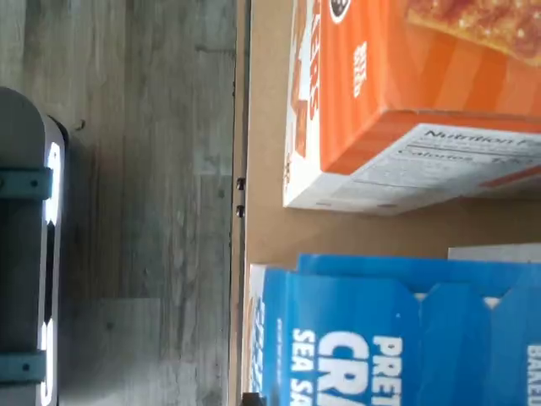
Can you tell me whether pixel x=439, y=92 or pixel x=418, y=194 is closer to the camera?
Pixel x=439, y=92
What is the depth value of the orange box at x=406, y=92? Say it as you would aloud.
Twelve centimetres
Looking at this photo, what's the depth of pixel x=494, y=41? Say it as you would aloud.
Twelve centimetres
